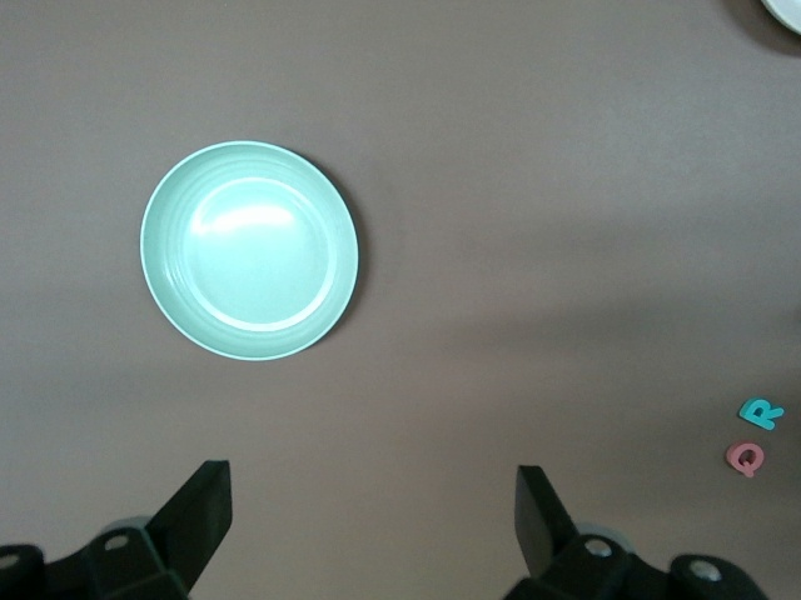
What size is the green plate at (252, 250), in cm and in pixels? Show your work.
True size ≈ 20.0 cm
Opposite edges: (249, 141), (249, 359)
Size in pixels = 359 - 141 = 218 px
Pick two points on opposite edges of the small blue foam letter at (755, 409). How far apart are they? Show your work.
True size ≈ 3.3 cm
Opposite edges: (744, 404), (774, 418)
Size in pixels = sqrt((774 - 744)^2 + (418 - 404)^2) = 33 px
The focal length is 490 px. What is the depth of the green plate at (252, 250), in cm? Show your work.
Distance from the camera = focal length * true size / size in pixels = 490 * 20.0 / 218 = 45.0 cm
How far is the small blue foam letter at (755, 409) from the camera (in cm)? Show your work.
Distance from the camera = focal length * true size / size in pixels = 490 * 3.3 / 33 = 49.0 cm
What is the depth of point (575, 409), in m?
0.491
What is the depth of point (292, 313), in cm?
47.0
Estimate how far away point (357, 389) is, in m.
0.491
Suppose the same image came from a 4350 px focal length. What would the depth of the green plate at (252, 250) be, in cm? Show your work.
Distance from the camera = focal length * true size / size in pixels = 4350 * 20.0 / 218 = 399.1 cm
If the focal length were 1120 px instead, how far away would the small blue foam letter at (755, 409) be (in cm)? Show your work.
Distance from the camera = focal length * true size / size in pixels = 1120 * 3.3 / 33 = 112.0 cm
